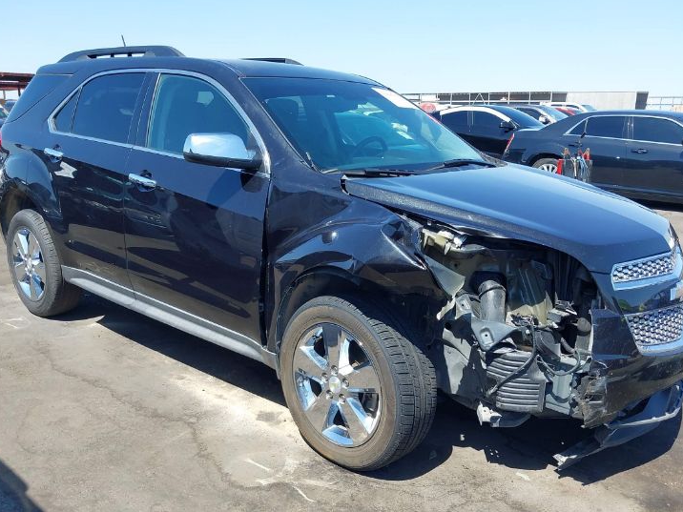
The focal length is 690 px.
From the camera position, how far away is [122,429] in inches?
146

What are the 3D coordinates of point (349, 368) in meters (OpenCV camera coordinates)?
(0.04, 0.53, 3.24)

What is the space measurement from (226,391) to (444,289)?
1837 mm

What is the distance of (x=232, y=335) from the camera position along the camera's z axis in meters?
3.86

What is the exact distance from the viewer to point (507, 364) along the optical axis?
9.55 ft

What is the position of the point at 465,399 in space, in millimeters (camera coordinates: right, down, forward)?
(563, 647, 3114)

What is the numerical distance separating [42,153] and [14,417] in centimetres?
206

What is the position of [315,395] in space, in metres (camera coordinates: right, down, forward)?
(-0.13, 0.70, 3.47)

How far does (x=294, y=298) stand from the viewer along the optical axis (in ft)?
11.4

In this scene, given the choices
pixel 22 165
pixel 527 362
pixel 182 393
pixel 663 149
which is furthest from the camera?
pixel 663 149

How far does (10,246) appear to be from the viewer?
218 inches

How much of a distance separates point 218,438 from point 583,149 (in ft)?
32.5

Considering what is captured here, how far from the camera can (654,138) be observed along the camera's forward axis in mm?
11534

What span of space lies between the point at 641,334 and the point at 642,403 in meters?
0.51

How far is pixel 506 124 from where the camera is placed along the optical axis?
1331 cm

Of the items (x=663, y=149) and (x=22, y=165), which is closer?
(x=22, y=165)

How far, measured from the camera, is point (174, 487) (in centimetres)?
316

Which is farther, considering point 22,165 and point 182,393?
point 22,165

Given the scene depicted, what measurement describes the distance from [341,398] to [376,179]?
3.56 feet

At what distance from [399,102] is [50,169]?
2.51 m

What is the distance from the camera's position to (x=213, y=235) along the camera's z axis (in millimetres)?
3754

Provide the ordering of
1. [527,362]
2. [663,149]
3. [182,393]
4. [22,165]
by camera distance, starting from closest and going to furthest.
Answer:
[527,362]
[182,393]
[22,165]
[663,149]
